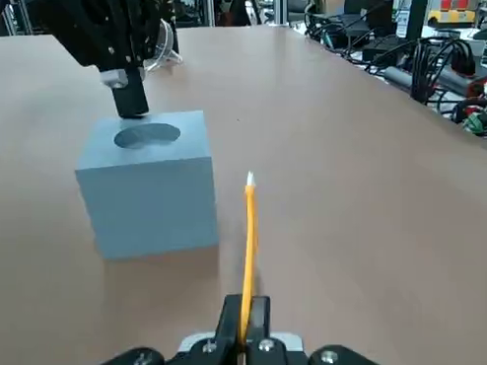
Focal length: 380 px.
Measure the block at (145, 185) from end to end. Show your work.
Actual size ~ 10.6 cm
Opposite edges: (139, 119), (152, 254)
Size in the image = sqrt((152 - 139)**2 + (254 - 119)**2) = 136 px
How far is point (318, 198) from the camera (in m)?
0.360
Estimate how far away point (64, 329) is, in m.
0.232
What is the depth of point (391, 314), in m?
0.241
